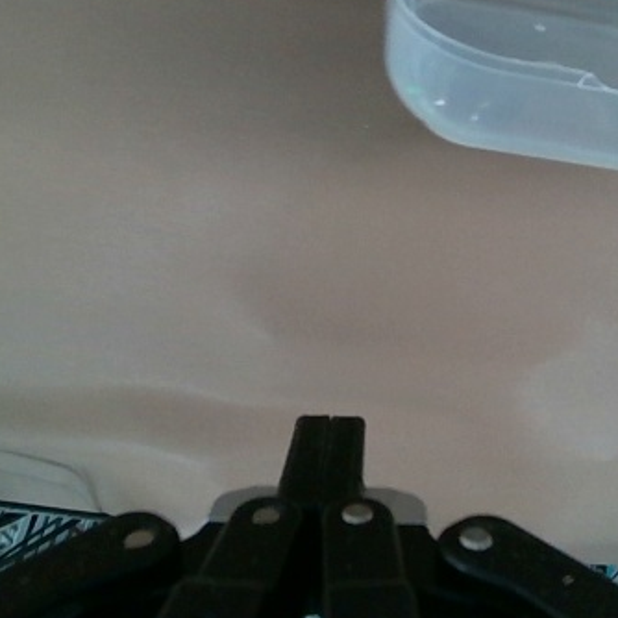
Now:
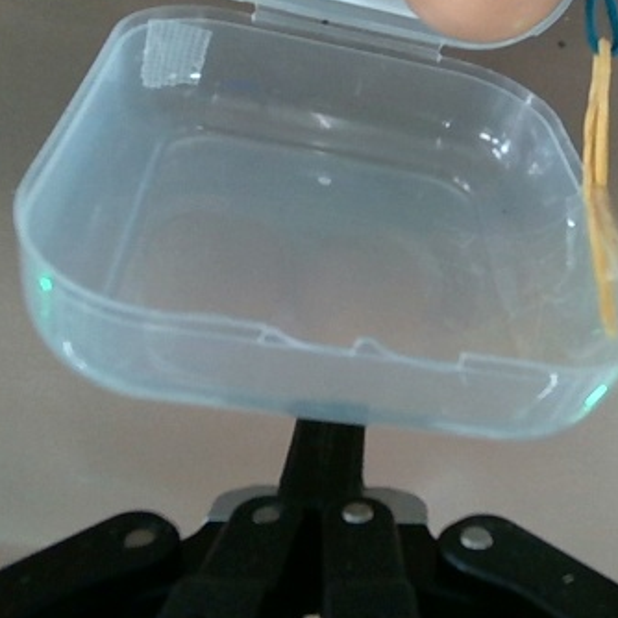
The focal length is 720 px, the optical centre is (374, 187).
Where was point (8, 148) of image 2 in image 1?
[241, 31]
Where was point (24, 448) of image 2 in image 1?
[220, 307]
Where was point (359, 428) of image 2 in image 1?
on the gripper
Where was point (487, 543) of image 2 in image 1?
on the gripper
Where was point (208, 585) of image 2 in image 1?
on the gripper
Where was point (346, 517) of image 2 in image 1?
on the gripper
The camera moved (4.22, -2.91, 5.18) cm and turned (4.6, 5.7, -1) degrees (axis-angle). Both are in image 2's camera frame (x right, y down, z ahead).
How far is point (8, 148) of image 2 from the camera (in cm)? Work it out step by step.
Same point in image 1: (241, 31)
Lens distortion: small
Without the rotation = (241, 31) rotated by (-4.6, -5.7, 1) degrees = (170, 85)
Shift in x = 170 - 8 = 162 px
Pixels from centre = 170 - 374 = -204 px
Depth = (focal length * move right - pixels from centre * move ahead) / shift = (720 * 4.22 - (-204) * 5.18) / 162 = (3038.4 - (-1056.72)) / 162 = 4095.12 / 162 = 25.3 cm
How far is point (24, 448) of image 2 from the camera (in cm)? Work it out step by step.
Same point in image 1: (220, 307)
Lens distortion: small
Without the rotation = (220, 307) rotated by (-4.6, -5.7, 1) degrees = (137, 368)
Shift in x = 137 - 24 = 113 px
Pixels from centre = 137 - 374 = -237 px
Depth = (focal length * move right - pixels from centre * move ahead) / shift = (720 * 4.22 - (-237) * 5.18) / 113 = (3038.4 - (-1227.66)) / 113 = 4266.06 / 113 = 37.8 cm
